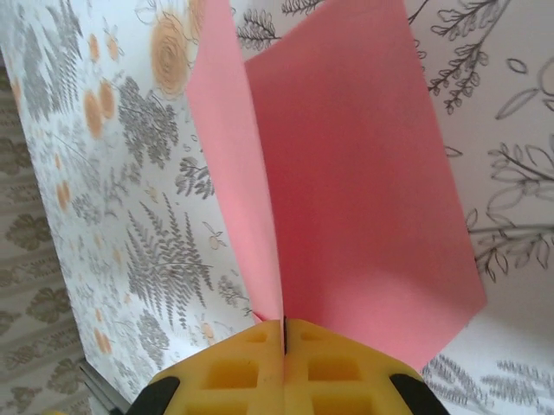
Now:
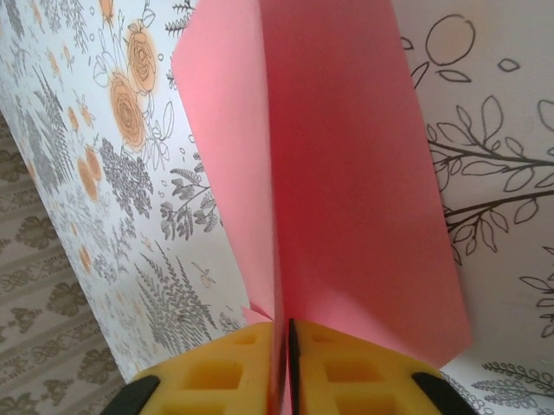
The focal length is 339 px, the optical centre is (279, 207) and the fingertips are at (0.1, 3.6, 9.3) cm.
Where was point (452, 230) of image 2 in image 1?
[507, 244]
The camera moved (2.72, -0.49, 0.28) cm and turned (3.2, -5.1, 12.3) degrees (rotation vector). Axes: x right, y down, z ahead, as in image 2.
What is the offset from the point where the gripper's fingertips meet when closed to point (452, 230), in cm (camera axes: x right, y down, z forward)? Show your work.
Same point in image 1: (507, 244)
Lens distortion: small
With the camera's turn undone = (507, 244) rotated by (-3.2, 5.1, -12.3) degrees = (560, 210)
Disparity in x = 560 - 452 = 108 px
Pixels from centre = 560 - 279 = 281 px
Depth = (focal length * move right - pixels from centre * move ahead) / disparity = (339 * 2.72 - 281 * 0.28) / 108 = (922.08 - 78.68) / 108 = 843.4 / 108 = 7.8 cm
Right of the camera = (x - centre x) * depth / focal length = (452 - 279) * 7.8 / 339 = 4.0 cm
Down from the camera = (y - centre y) * depth / focal length = (230 - 207) * 7.8 / 339 = 0.5 cm
From the fingertips = (right, down, depth) - fingertips = (4.0, 0.5, 7.8) - (0.1, 3.6, 9.3) = (3.9, -3.1, -1.5) cm
Between the fingers? no
